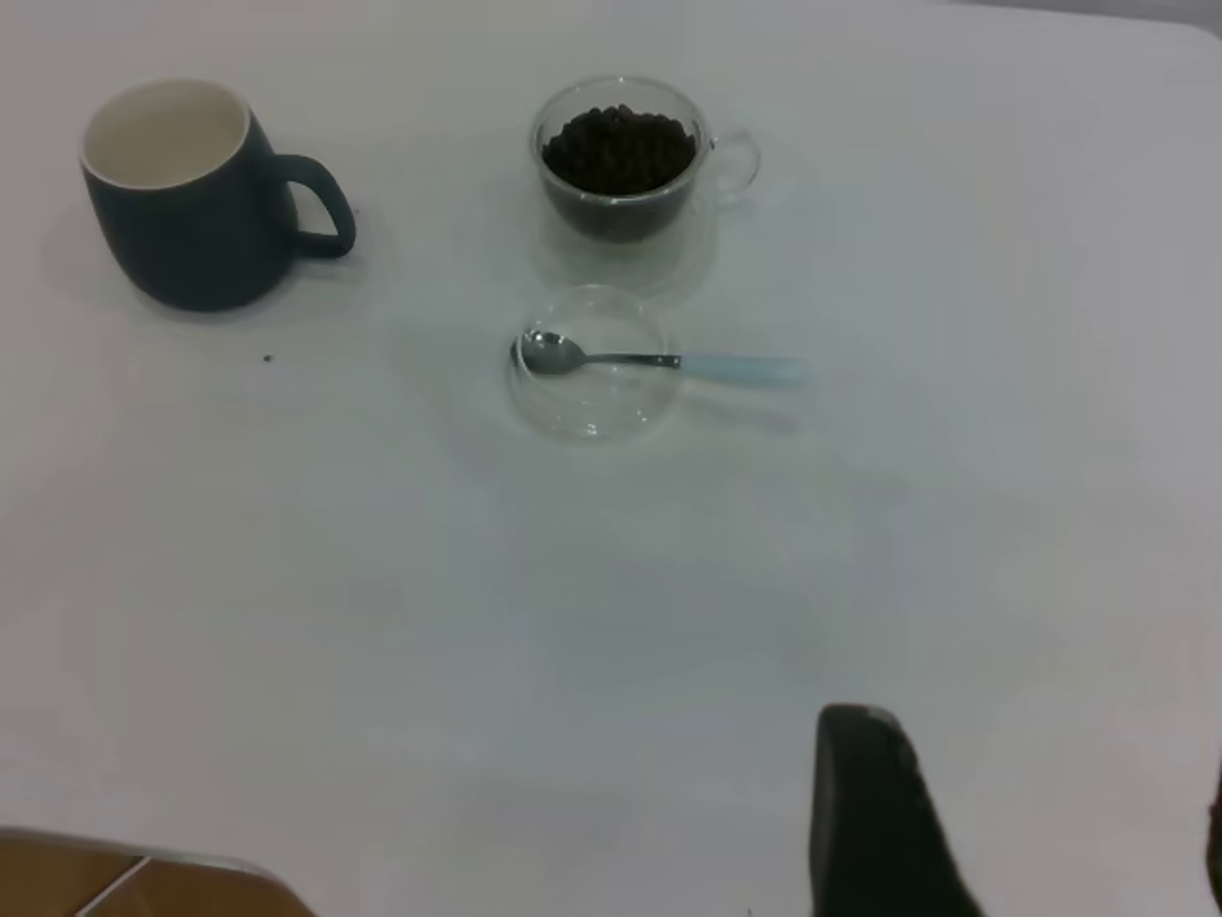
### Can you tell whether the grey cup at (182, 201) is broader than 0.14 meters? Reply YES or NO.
NO.

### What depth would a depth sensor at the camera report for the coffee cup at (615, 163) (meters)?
Measured from the camera, the coffee cup at (615, 163) is 0.556 meters away.

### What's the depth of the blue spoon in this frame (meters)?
The picture puts the blue spoon at a depth of 0.567 meters.

